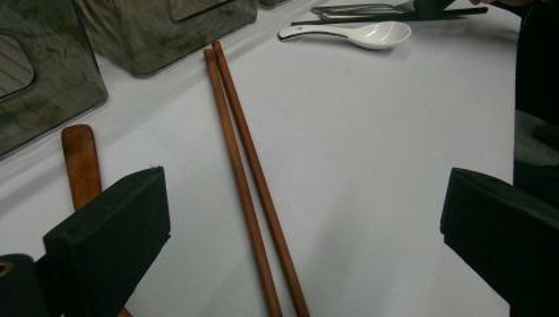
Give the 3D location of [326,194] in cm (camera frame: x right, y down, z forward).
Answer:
(2.8, 2.2, 17.3)

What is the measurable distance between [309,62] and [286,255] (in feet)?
0.602

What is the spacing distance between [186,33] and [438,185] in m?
0.216

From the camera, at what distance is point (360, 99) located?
23.9cm

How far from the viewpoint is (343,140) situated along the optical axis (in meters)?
0.205

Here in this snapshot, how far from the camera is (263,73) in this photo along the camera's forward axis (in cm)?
24.1

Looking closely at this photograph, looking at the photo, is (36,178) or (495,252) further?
(36,178)

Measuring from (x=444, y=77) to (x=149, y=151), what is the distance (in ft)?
0.919

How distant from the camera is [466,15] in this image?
39.9 cm

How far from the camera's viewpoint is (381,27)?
29.8 cm

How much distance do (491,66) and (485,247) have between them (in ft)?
1.075

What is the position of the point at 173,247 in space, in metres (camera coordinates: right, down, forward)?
(-0.052, 0.043, 0.139)

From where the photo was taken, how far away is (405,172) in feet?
0.640

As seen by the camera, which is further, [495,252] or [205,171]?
[205,171]

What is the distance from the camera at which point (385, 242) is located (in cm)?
15.9

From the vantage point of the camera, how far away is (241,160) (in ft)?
0.590

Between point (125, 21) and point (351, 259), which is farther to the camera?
point (125, 21)

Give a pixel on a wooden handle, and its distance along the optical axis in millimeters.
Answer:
[81,161], 154 millimeters
